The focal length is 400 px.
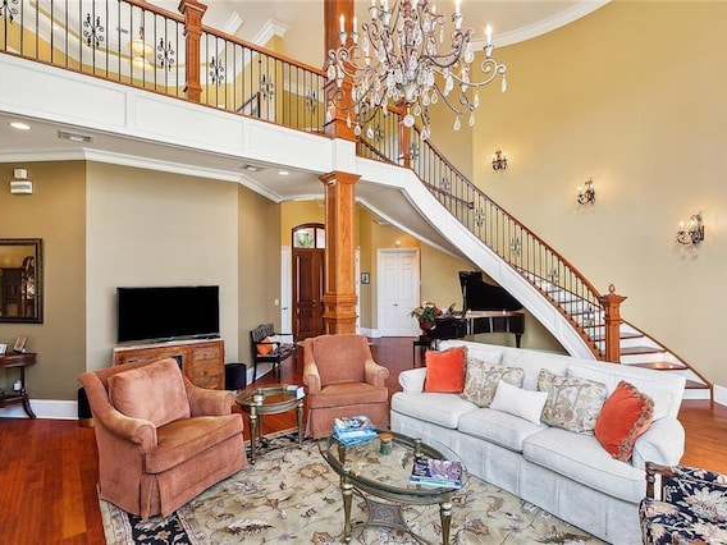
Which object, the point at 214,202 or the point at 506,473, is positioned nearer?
the point at 506,473

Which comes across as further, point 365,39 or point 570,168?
point 570,168

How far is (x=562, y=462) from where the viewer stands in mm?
2443

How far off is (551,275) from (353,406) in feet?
14.9

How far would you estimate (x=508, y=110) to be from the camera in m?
7.54

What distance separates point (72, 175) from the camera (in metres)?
4.68

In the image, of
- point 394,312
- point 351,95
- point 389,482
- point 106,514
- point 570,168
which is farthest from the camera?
point 394,312

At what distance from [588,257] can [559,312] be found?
5.18ft

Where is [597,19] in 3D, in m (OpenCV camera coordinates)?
(3.78, -4.08, 6.31)

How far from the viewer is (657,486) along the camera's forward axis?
1.93 m

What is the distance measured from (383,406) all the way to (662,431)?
2.26 m

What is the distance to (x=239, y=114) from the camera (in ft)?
14.0

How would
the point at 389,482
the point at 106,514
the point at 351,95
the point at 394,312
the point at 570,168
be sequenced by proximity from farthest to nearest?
the point at 394,312
the point at 570,168
the point at 351,95
the point at 106,514
the point at 389,482

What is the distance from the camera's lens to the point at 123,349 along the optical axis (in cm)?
470

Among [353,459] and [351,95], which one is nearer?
[353,459]

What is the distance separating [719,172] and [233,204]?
20.2 ft

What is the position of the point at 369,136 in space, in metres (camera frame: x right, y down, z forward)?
(0.10, -2.21, 6.49)

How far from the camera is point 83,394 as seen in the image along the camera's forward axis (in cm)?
439

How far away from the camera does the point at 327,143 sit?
494cm

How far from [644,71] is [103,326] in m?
7.94

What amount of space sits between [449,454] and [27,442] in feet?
13.5

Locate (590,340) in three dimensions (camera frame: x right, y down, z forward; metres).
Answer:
(2.97, 0.89, 5.11)

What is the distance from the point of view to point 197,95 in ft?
13.7
